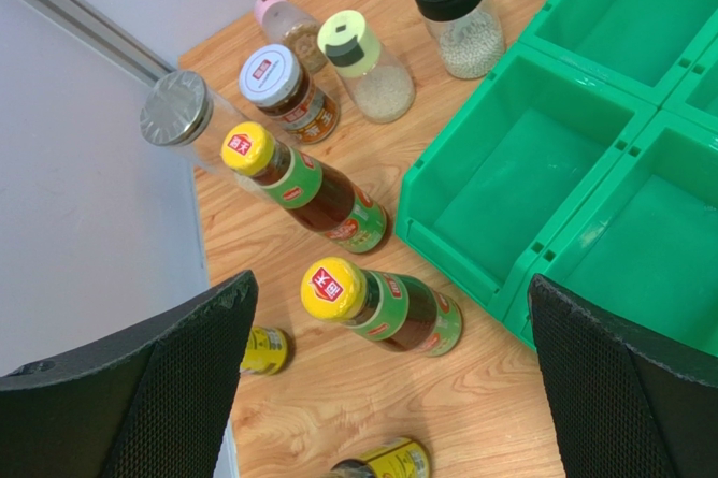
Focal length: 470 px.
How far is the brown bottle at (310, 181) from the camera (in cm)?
33.7
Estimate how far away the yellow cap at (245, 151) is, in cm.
28.0
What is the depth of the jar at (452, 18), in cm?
39.7
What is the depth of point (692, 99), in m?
0.313
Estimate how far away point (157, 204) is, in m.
0.544
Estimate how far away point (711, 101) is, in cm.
36.4
